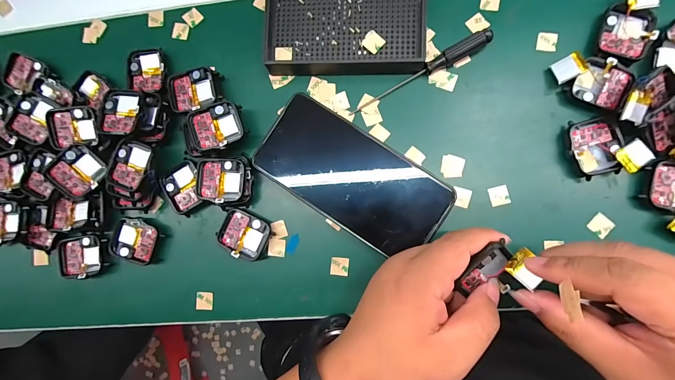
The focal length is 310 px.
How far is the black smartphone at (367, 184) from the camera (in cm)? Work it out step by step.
Edge pixels: (273, 125), (436, 231)
Physical size across the line of sight ≈ 16.8 cm
Size in pixels = √((436 - 273)² + (231 - 125)²) = 194 px
Distance from the camera = focal length × physical size / size in pixels = 310 × 16.8 / 194 = 26.8 cm
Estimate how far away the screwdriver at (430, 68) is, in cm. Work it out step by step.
Edge pixels: (350, 112), (493, 32)
Physical size across the line of sight ≈ 14.0 cm
Size in pixels = √((493 - 350)² + (112 - 32)²) = 164 px
Distance from the camera = focal length × physical size / size in pixels = 310 × 14.0 / 164 = 26.5 cm
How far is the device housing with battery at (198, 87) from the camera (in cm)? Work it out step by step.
Edge pixels: (167, 90), (221, 90)
Physical size across the line of sight ≈ 4.9 cm
Size in pixels = 221 - 167 = 54 px
Distance from the camera = focal length × physical size / size in pixels = 310 × 4.9 / 54 = 28.1 cm
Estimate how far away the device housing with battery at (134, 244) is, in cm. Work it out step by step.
Edge pixels: (113, 232), (155, 246)
Physical size across the line of sight ≈ 4.1 cm
Size in pixels = √((155 - 113)² + (246 - 232)²) = 44 px
Distance from the camera = focal length × physical size / size in pixels = 310 × 4.1 / 44 = 28.9 cm
